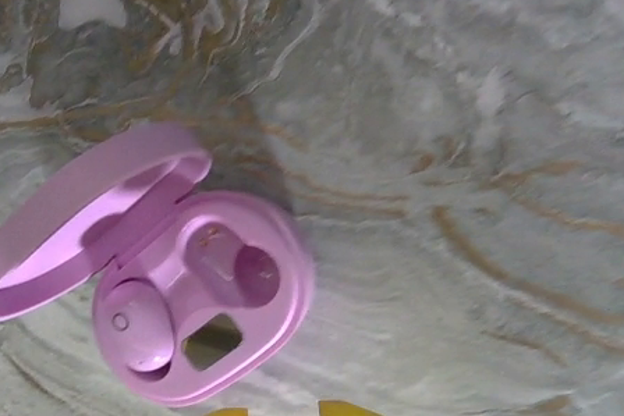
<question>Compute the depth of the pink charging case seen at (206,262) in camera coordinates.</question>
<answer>12.3 centimetres</answer>
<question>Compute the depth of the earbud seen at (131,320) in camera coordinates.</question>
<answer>12.4 centimetres</answer>
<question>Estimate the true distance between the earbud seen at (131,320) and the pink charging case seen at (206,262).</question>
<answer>2.2 centimetres</answer>
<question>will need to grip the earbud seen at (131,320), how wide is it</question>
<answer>2.1 centimetres</answer>
